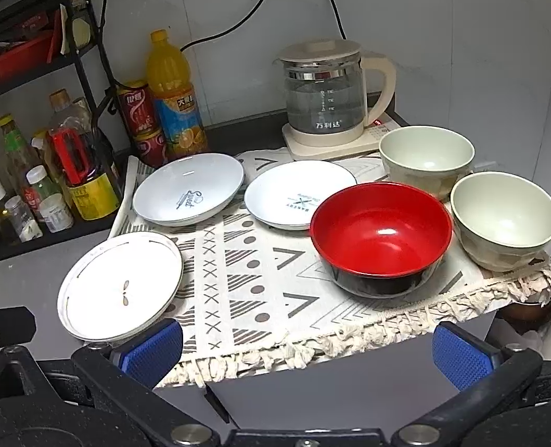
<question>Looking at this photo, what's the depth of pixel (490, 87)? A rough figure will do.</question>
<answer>approx. 34 in</answer>
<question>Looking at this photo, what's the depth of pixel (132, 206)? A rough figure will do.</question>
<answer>approx. 26 in</answer>
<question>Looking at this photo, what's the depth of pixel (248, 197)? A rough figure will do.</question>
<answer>approx. 24 in</answer>
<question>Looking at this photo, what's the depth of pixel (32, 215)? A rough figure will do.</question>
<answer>approx. 26 in</answer>
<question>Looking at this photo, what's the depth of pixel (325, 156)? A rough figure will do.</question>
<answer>approx. 27 in</answer>
